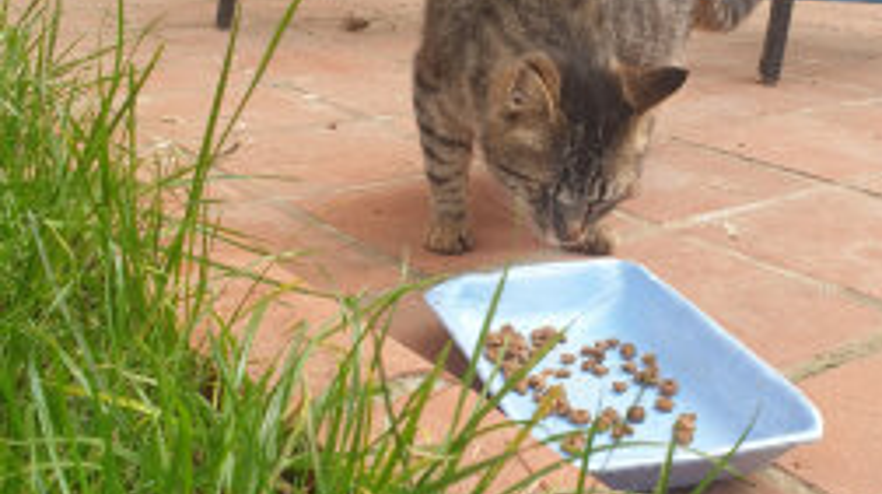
The tabby cat has a depth from the camera of 1009 mm.
Comparing the blue plastic food tray and pixel x=505, y=61, the more distant object is pixel x=505, y=61.
From the lens, pixel x=36, y=250 is about 631 mm away.
The straight-line distance between the tabby cat at x=565, y=40 and the blue plastic food tray at x=649, y=324 is 270 mm.
